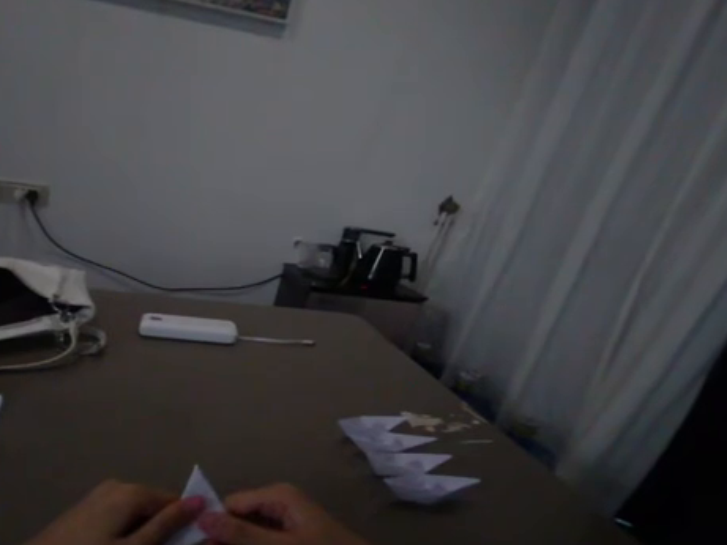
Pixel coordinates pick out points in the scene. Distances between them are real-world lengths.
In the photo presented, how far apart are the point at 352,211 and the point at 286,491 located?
4.791ft

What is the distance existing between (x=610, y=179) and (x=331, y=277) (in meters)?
0.75

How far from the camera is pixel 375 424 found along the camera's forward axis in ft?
1.78

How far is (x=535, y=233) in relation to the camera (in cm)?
152.6

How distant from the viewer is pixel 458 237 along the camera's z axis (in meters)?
1.80

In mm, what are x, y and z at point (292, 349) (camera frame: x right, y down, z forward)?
(-113, 163, 783)

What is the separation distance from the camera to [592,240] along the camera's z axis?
1379mm

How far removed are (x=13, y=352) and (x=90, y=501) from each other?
1.295ft

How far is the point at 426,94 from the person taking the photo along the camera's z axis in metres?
1.64

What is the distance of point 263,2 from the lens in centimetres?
137.9

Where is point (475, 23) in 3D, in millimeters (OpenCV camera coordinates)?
(289, -924, 1661)

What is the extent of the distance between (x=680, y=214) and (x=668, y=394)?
47.0 centimetres

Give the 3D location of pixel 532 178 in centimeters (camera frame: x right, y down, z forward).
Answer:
(45.0, -34.0, 161.0)

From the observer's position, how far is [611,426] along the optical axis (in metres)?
1.07

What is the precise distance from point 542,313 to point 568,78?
822mm

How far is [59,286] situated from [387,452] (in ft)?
1.63

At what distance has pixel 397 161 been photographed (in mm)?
1688

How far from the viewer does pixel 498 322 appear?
5.177ft
